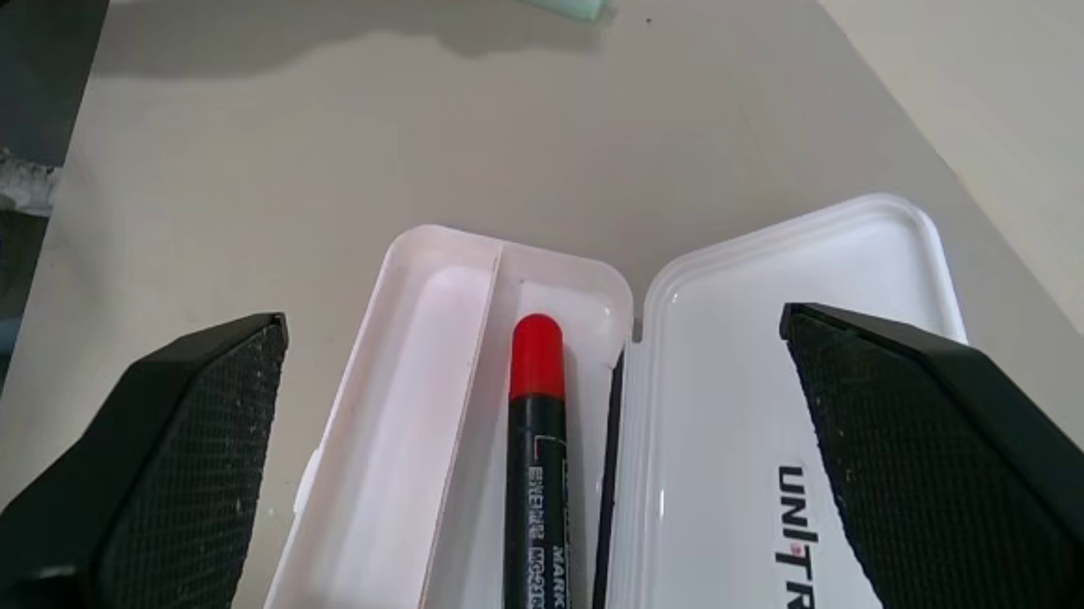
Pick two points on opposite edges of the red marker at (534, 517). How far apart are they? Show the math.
Physical size ≈ 1.8 cm
Edges: (507, 517), (566, 519)
Apparent size = √((566 − 507)² + (519 − 517)²) = 59 px
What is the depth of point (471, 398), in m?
0.245
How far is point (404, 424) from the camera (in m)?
0.241
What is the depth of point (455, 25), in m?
0.356
